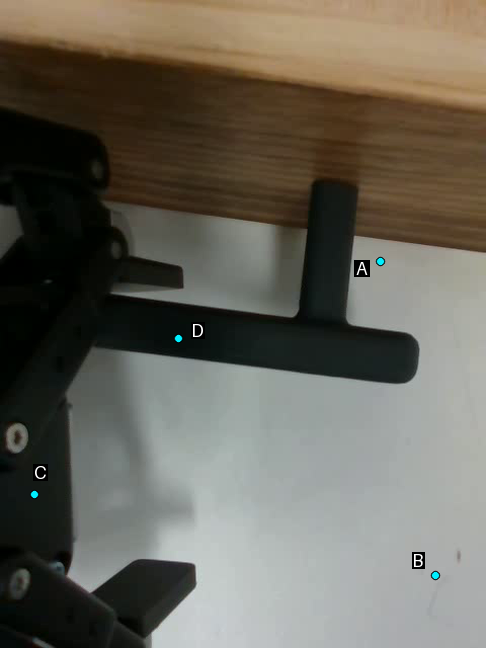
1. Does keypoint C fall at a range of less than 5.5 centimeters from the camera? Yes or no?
no
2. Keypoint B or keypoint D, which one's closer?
keypoint D
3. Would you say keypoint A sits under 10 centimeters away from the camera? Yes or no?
no
